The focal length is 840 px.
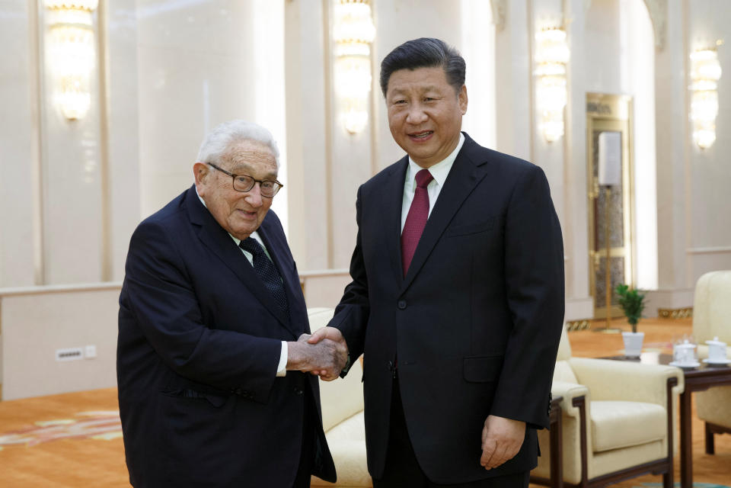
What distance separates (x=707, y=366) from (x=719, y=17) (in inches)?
375

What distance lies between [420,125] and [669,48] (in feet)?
36.3

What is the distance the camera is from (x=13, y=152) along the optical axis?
6.89m

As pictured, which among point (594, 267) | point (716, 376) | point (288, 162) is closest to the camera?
point (716, 376)

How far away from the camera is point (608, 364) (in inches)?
185

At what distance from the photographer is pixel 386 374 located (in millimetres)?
2178

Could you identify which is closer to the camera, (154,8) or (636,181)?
(154,8)

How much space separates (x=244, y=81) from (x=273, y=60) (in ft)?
1.41

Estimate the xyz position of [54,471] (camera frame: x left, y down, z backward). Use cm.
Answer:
(168, 123, -455)

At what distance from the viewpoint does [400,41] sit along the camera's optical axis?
9805 mm

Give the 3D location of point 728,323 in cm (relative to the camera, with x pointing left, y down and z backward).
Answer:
(-237, 52, -551)

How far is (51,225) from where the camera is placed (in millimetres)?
7047

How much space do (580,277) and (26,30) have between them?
24.0 feet

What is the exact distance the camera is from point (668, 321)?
11773mm

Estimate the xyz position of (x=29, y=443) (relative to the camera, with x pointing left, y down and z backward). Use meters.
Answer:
(2.06, 1.22, -5.18)

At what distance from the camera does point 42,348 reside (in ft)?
22.4

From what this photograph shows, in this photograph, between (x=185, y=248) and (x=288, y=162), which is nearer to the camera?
(x=185, y=248)

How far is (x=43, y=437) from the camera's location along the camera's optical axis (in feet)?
17.5

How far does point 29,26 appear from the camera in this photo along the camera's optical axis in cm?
694

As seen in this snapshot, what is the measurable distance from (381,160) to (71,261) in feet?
12.0

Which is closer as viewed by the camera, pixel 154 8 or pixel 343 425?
pixel 343 425

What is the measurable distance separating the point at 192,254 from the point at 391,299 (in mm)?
521

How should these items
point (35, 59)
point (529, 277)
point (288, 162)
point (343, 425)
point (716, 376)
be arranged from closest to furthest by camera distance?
1. point (529, 277)
2. point (343, 425)
3. point (716, 376)
4. point (35, 59)
5. point (288, 162)
